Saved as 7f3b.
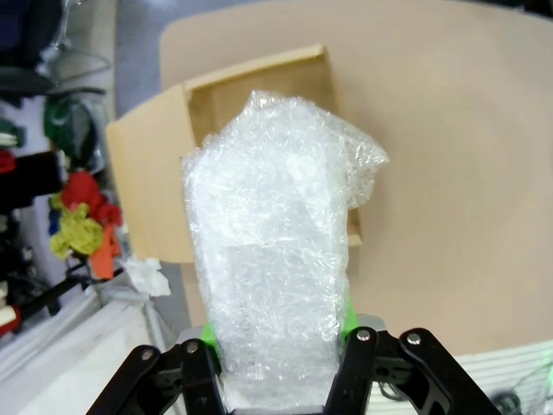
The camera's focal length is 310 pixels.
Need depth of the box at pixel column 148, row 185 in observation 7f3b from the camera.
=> Looks like 44.3 centimeters.
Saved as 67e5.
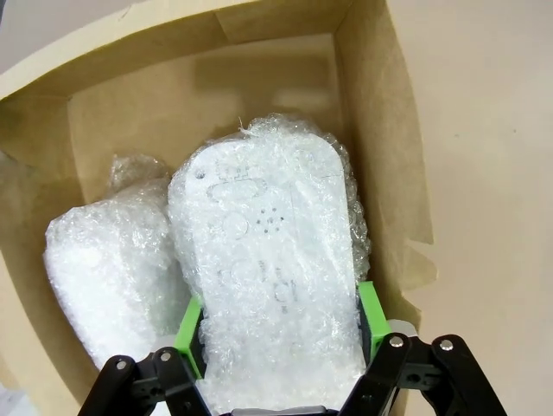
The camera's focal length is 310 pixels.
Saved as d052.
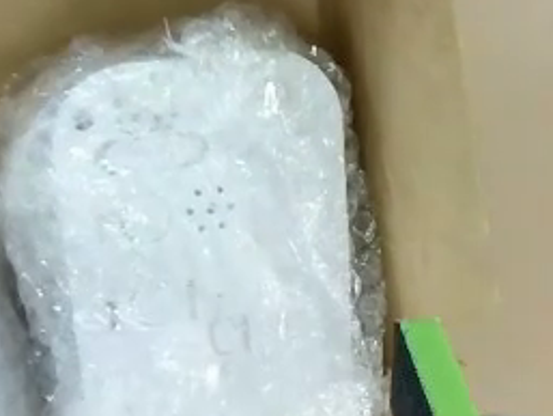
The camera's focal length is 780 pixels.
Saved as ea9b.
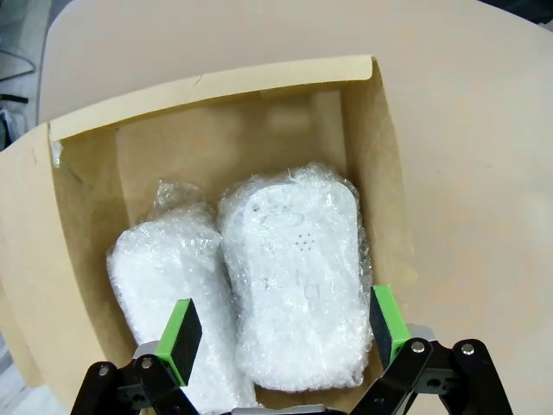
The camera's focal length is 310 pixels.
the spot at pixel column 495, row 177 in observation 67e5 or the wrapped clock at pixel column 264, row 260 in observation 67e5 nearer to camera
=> The wrapped clock at pixel column 264, row 260 in observation 67e5 is nearer the lens.
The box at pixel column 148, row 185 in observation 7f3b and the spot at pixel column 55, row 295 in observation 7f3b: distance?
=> Best guess: 153.5 centimeters.
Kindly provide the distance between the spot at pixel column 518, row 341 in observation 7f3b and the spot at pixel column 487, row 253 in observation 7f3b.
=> I'd say 22.0 centimeters.
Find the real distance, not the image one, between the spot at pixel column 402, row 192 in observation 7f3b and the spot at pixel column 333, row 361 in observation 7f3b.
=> Looks like 36.8 centimeters.
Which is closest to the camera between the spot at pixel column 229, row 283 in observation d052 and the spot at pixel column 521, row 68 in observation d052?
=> It's the spot at pixel column 229, row 283 in observation d052.
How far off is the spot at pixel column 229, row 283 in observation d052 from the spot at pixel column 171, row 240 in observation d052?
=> They're about 1.6 centimeters apart.
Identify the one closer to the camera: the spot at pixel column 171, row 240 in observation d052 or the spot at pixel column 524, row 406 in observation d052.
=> The spot at pixel column 171, row 240 in observation d052, I think.
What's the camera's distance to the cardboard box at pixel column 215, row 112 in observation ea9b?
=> The cardboard box at pixel column 215, row 112 in observation ea9b sits about 22.1 centimeters away.
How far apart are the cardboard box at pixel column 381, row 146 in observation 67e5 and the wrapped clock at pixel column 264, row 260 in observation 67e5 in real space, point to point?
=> approx 6.8 centimeters
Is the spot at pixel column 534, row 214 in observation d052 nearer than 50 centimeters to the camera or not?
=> yes
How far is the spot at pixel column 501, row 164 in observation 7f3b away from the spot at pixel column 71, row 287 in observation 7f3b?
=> 200.1 centimeters
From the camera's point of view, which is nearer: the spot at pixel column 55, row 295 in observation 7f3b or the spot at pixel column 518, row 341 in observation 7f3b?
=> The closer one is the spot at pixel column 518, row 341 in observation 7f3b.
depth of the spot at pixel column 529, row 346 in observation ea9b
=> It's roughly 27.5 centimeters from the lens.
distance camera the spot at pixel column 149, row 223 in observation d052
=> Approximately 17.0 centimeters.
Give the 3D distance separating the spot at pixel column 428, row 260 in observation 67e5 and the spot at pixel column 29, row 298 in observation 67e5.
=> I'd say 19.4 centimeters.
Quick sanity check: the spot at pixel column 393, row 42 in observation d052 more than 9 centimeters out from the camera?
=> yes
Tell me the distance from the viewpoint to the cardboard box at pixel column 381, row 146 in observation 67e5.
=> It's 12.8 centimeters away.
